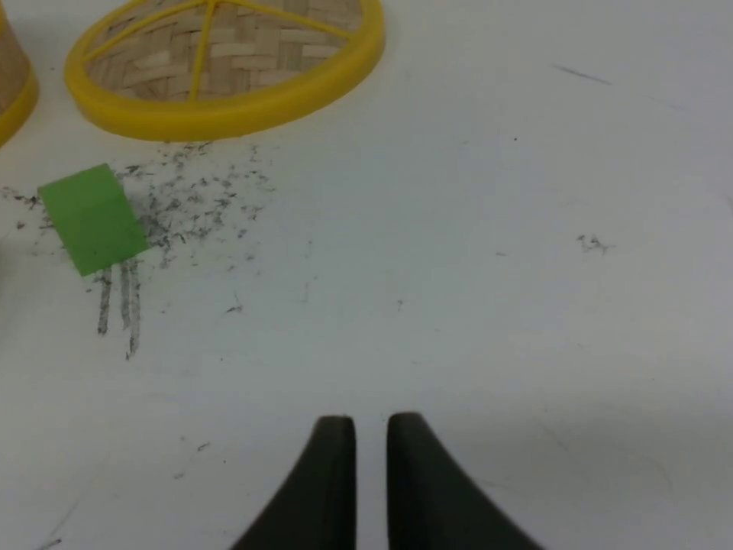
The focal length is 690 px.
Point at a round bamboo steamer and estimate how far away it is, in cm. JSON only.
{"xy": [193, 69], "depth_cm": 43.0}
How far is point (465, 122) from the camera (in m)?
0.397
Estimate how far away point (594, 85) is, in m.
0.408
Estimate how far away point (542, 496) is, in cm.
22.8
